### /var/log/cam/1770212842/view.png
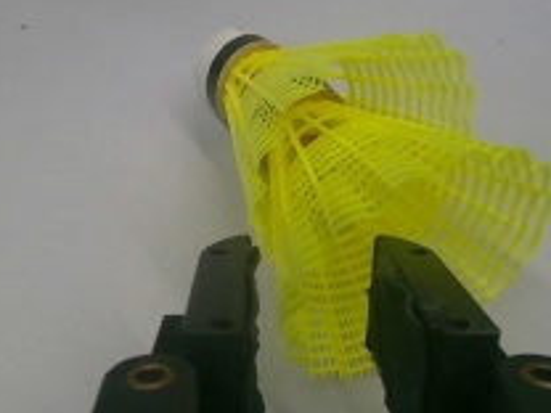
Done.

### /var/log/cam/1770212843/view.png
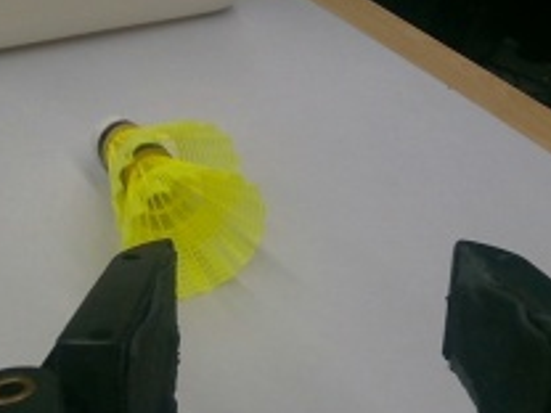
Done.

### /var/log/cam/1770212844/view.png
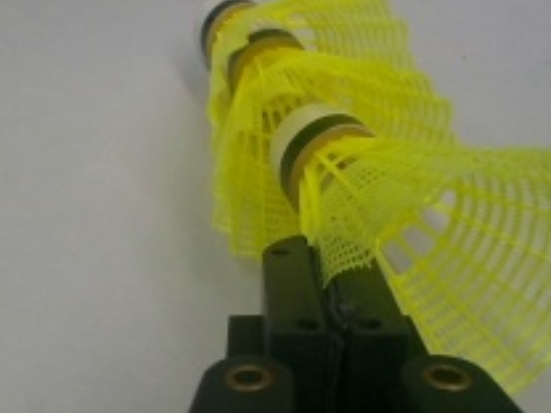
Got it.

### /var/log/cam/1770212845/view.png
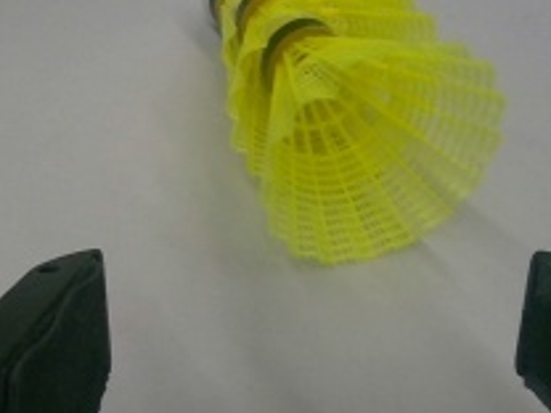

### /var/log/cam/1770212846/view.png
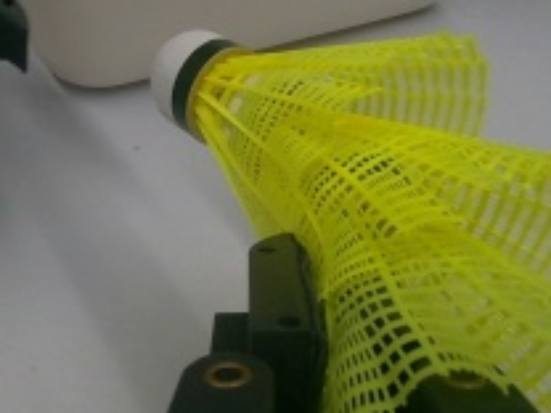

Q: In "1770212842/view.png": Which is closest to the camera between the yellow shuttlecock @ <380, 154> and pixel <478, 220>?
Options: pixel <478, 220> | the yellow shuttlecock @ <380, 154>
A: the yellow shuttlecock @ <380, 154>
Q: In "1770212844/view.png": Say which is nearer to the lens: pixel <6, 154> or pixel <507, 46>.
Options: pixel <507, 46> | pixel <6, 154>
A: pixel <6, 154>
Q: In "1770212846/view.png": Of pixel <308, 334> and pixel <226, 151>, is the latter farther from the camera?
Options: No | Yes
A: Yes
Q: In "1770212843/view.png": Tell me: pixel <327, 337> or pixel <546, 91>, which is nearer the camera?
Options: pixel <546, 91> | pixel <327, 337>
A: pixel <327, 337>
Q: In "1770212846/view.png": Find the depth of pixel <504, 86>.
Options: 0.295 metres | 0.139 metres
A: 0.295 metres
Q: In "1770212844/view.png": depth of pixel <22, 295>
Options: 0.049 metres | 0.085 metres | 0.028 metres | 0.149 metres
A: 0.149 metres
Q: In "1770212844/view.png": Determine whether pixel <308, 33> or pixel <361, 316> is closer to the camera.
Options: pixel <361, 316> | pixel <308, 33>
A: pixel <361, 316>
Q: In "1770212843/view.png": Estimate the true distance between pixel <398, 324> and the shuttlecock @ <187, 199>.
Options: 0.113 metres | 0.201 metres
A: 0.113 metres
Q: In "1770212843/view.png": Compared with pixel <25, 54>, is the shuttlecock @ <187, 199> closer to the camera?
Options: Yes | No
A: Yes
